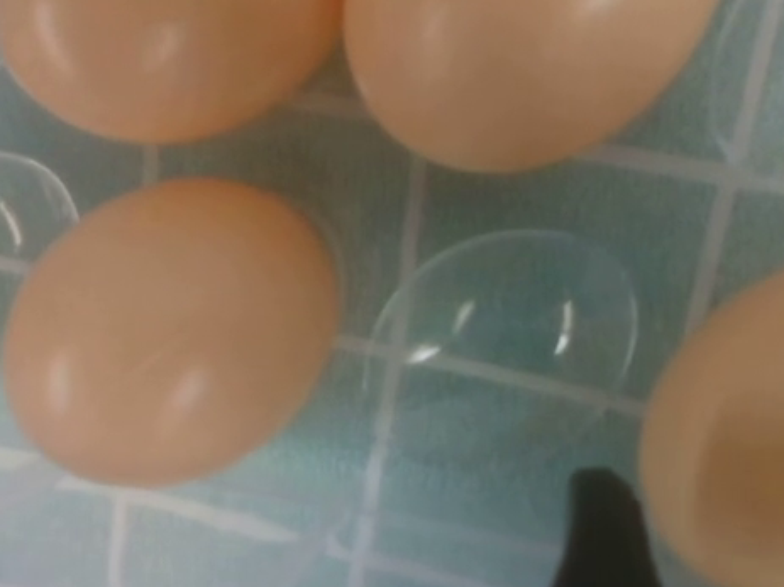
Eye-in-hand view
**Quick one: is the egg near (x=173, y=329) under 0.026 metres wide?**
no

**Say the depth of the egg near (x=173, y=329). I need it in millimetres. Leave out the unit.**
140

